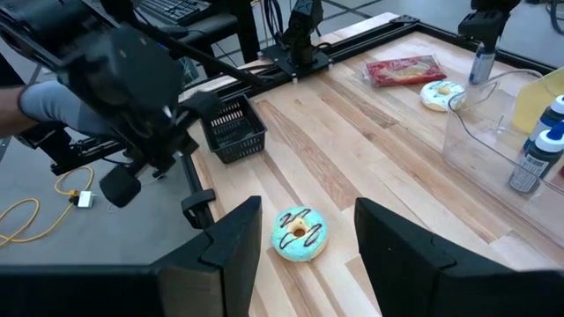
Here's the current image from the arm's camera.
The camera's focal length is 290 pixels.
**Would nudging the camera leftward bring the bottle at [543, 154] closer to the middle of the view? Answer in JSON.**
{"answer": "no"}

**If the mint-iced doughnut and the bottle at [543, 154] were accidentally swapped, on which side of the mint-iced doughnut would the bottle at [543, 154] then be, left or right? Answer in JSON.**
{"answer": "left"}

